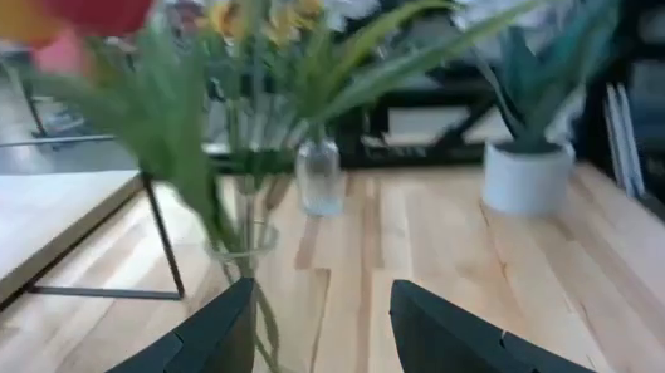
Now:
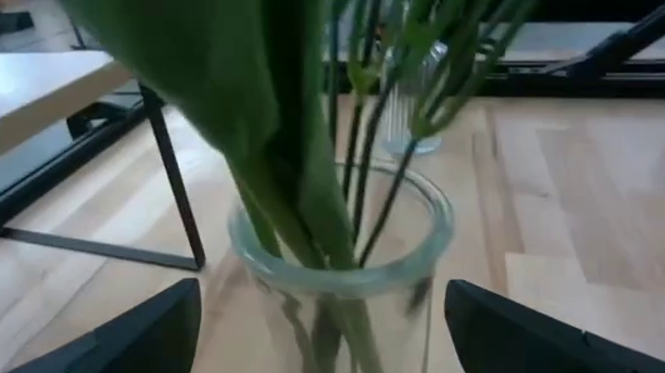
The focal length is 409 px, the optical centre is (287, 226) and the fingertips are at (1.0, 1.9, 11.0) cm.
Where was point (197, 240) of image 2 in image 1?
[181, 277]
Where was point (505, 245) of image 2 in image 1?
[373, 265]
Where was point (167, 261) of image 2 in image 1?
[159, 296]
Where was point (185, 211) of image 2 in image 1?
[174, 258]
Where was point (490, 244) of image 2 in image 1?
[364, 266]
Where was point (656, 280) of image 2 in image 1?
[453, 277]
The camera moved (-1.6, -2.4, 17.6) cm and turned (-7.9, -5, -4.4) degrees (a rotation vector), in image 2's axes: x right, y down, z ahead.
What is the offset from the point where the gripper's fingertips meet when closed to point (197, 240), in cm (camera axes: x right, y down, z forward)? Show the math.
In image 1: (181, 277)
Lens distortion: small
Corrected for the turn = (181, 277) rotated by (7.9, 5, 4.4) degrees = (218, 213)
Shift in y = 213 - 240 = -27 px
Pixels from centre = 213 - 226 = -13 px
Depth = (focal length * move down - pixels from centre * move ahead) / shift = (409 * (-2.4) - (-13) * 17.6) / (-27) = (-981.6 - (-228.8)) / (-27) = -752.8 / (-27) = 27.9 cm
Right of the camera = (x - centre x) * depth / focal length = (197 - 287) * 27.9 / 409 = -6.1 cm
Down from the camera = (y - centre y) * depth / focal length = (240 - 226) * 27.9 / 409 = 1.0 cm
From the fingertips = (right, down, depth) - fingertips = (-6.1, 1.0, 27.9) - (1.0, 1.9, 11.0) = (-7.1, -0.9, 16.9) cm
Between the fingers? no
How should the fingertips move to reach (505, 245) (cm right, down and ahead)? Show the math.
In image 1: (373, 265)
Lens distortion: small
Corrected for the turn = (373, 265) rotated by (7.9, 5, 4.4) degrees = (409, 217)
Shift in x = 409 - 505 = -96 px
Pixels from centre = 409 - 287 = 122 px
Depth = (focal length * move right - pixels from centre * move ahead) / shift = (409 * (-1.6) - 122 * 17.6) / (-96) = (-654.4 - 2147.2) / (-96) = -2801.6 / (-96) = 29.2 cm
Right of the camera = (x - centre x) * depth / focal length = (505 - 287) * 29.2 / 409 = 15.6 cm
Down from the camera = (y - centre y) * depth / focal length = (245 - 226) * 29.2 / 409 = 1.4 cm
From the fingertips = (right, down, depth) - fingertips = (15.6, 1.4, 29.2) - (1.0, 1.9, 11.0) = (14.6, -0.5, 18.2) cm
Between the fingers? no
